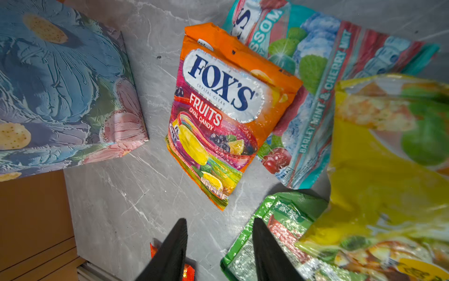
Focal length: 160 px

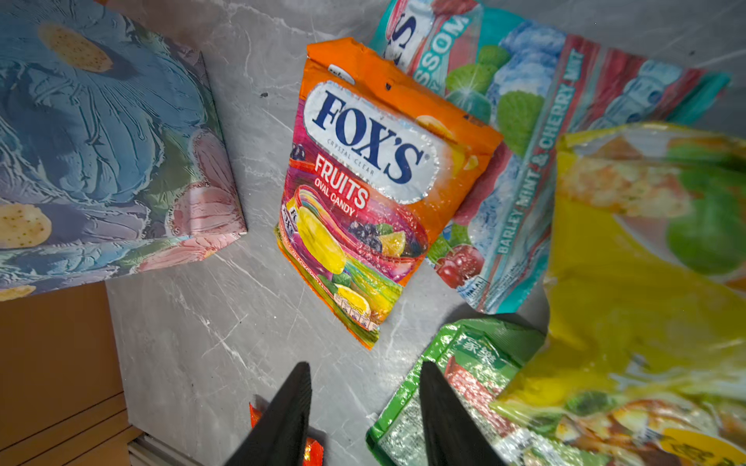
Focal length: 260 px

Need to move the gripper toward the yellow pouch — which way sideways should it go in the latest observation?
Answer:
right
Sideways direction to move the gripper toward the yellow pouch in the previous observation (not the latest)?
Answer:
right
